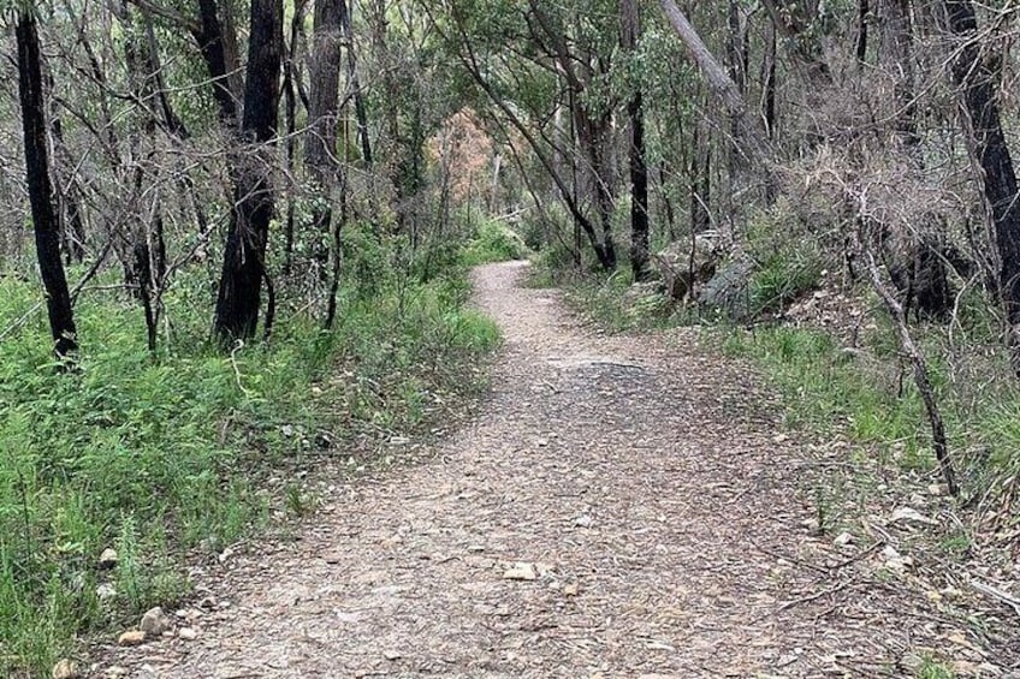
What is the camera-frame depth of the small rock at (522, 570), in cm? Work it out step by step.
Opposite edges: (503, 571), (538, 573)
Actual span across the line of sight ≈ 17.1 cm
Span in pixels = √((538 − 503)² + (573 − 571)²) = 35 px
Focal length ≈ 800 px
Distance = focal length × actual span / span in pixels = 800 × 17.1 / 35 = 390.9 cm
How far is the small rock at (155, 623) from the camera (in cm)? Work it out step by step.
Opposite edges: (156, 606), (156, 636)
Actual span across the line of sight ≈ 12.6 cm
Span in pixels = 636 − 606 = 30 px
Distance = focal length × actual span / span in pixels = 800 × 12.6 / 30 = 336.0 cm
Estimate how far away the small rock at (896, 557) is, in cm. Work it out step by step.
Opposite edges: (880, 551), (910, 569)
Actual span across the line of sight ≈ 17.3 cm
Span in pixels = √((910 − 880)² + (569 − 551)²) = 35 px
Distance = focal length × actual span / span in pixels = 800 × 17.3 / 35 = 395.4 cm
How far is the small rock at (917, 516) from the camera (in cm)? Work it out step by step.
Opposite edges: (891, 516), (938, 521)
Actual span across the line of sight ≈ 27.2 cm
Span in pixels = √((938 − 891)² + (521 − 516)²) = 47 px
Distance = focal length × actual span / span in pixels = 800 × 27.2 / 47 = 463.0 cm
